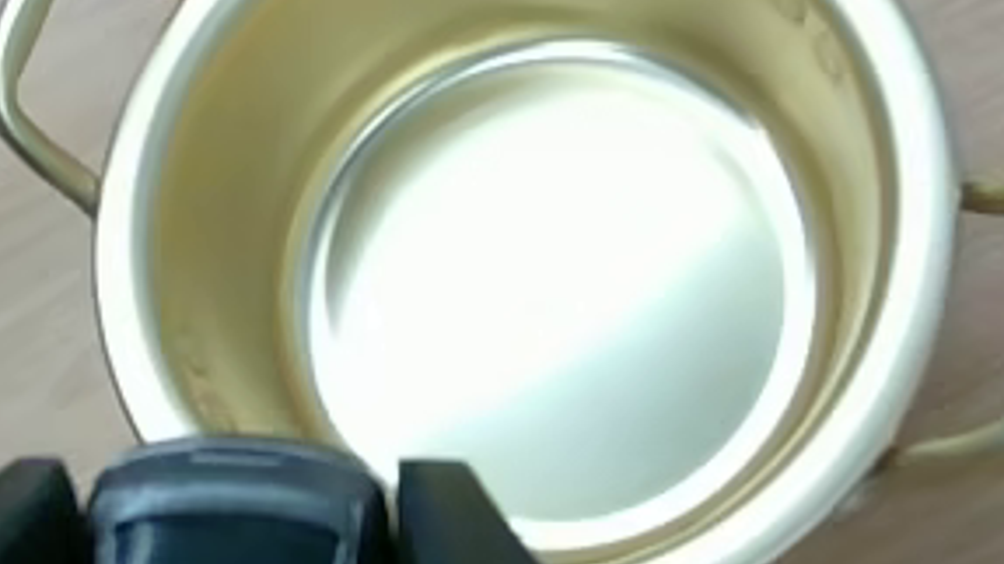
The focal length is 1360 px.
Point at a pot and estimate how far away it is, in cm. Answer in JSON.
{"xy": [529, 162], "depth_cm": 32.0}
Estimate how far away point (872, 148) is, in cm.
24.4
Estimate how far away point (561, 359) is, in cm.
30.1
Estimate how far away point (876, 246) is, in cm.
24.0
